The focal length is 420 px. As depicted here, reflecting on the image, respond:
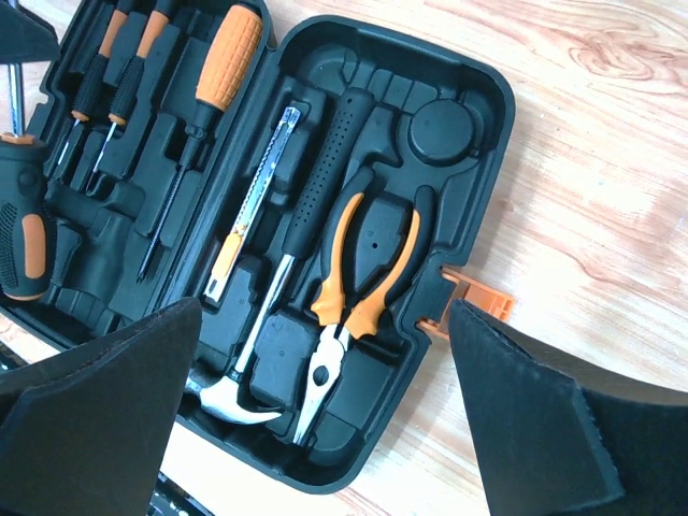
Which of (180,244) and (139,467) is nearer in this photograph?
(139,467)

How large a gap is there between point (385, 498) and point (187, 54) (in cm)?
30.8

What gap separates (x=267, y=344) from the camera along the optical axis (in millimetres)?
240

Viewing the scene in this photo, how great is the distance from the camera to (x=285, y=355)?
0.237 m

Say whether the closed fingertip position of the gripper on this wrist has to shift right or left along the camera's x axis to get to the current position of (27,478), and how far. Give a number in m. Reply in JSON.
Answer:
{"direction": "left", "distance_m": 0.046}

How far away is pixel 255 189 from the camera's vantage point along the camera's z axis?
0.250 meters

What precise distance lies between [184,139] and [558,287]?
9.76 inches

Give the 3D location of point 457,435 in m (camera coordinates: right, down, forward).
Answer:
(0.067, 0.104, 0.239)

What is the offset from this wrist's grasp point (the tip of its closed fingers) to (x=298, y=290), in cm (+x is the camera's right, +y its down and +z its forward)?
(-1.9, 0.2, 10.6)

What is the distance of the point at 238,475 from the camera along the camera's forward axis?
0.871ft

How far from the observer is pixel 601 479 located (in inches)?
2.56

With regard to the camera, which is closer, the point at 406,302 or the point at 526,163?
the point at 406,302

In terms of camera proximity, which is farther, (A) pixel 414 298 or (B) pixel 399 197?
(B) pixel 399 197

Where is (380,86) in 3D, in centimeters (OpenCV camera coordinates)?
(2.4, -10.5, 25.9)

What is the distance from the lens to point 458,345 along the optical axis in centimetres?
13.9

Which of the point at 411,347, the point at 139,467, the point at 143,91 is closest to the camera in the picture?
the point at 139,467

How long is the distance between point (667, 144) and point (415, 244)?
15.0cm

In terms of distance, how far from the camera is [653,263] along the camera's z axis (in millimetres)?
225

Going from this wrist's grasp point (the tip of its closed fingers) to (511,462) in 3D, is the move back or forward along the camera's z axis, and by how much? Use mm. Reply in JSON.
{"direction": "back", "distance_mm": 52}

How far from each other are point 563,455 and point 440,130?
19.4 cm

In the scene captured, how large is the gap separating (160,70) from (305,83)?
9.9 cm

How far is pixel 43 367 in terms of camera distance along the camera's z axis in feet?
0.280

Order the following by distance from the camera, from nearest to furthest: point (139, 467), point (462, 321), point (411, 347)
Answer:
point (139, 467) → point (462, 321) → point (411, 347)

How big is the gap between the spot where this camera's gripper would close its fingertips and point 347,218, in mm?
95

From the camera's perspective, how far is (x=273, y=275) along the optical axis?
10.07 inches

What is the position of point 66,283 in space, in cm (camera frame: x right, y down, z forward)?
(-18.5, 1.9, 27.9)

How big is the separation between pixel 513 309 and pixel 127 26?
1.013 feet
